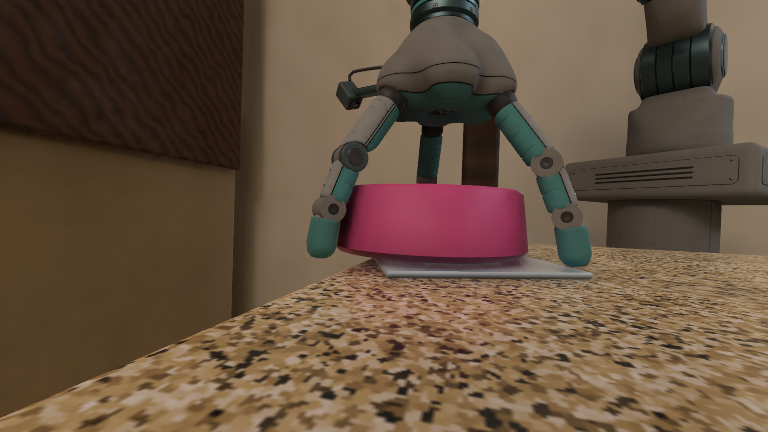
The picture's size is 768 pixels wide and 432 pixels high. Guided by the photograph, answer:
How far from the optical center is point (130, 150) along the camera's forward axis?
819 millimetres

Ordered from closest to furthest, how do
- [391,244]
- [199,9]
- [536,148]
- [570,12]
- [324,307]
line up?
1. [324,307]
2. [391,244]
3. [536,148]
4. [199,9]
5. [570,12]

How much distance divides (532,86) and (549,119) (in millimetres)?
124

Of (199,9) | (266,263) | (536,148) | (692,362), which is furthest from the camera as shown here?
(266,263)

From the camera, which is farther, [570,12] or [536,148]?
[570,12]

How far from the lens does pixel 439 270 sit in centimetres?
20.4

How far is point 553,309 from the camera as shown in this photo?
143 millimetres

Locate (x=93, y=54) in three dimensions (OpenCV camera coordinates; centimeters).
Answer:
(-63.6, -35.4, 70.7)

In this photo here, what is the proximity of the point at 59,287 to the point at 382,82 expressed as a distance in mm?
854

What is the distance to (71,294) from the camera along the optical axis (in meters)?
0.708

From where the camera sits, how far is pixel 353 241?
0.237 meters

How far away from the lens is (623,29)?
100.0cm

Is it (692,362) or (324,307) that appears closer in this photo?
(692,362)

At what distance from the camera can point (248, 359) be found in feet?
0.284

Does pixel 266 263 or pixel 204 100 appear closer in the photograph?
pixel 204 100

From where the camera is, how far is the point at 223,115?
3.537 feet

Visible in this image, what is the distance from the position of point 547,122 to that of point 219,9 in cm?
112.8

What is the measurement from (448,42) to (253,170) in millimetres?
1269

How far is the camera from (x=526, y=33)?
1.073 m

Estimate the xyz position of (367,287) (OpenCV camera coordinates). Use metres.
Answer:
(-0.009, 0.038, 0.173)

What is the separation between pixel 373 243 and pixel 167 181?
3.066 ft

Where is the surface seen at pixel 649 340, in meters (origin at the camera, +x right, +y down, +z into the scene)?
(0.090, 0.042, 0.110)

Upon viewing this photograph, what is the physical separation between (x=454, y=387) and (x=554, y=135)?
3.789ft
